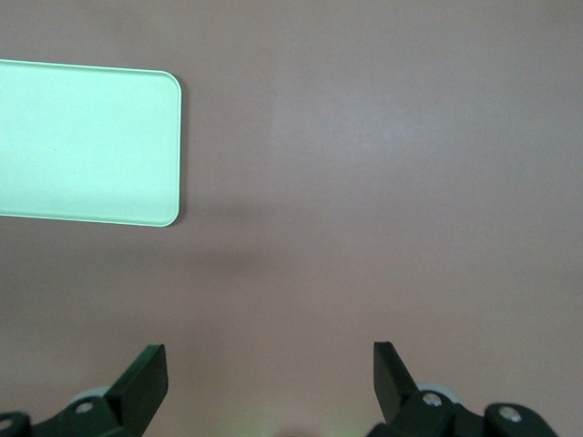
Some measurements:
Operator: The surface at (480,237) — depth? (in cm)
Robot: Around 63.3 cm
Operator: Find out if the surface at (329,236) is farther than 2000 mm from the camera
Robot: No
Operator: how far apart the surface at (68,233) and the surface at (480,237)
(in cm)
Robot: Around 75.4 cm
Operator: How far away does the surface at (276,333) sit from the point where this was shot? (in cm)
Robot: Around 67.4 cm
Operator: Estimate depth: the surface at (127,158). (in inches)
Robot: Around 24.3 in
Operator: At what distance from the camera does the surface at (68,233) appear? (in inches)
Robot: Around 25.5 in
